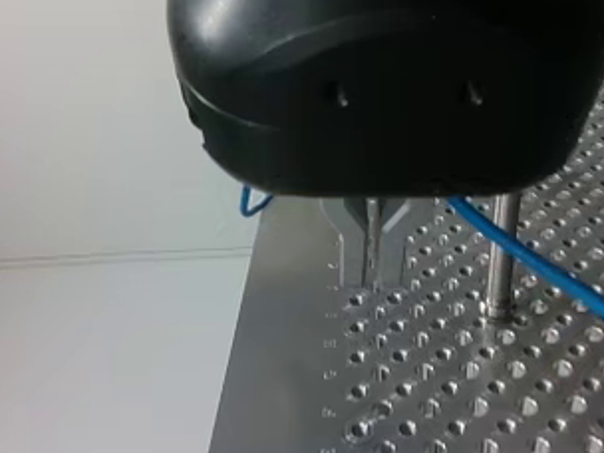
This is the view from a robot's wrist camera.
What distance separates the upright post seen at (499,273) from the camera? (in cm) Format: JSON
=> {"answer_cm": 28.1}
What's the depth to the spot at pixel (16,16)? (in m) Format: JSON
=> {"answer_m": 1.167}
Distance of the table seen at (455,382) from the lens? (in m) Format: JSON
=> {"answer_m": 0.263}
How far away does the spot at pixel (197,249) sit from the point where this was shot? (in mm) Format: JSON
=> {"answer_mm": 1486}
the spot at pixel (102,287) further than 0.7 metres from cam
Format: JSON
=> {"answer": true}
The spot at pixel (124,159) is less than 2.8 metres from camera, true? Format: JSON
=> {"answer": true}
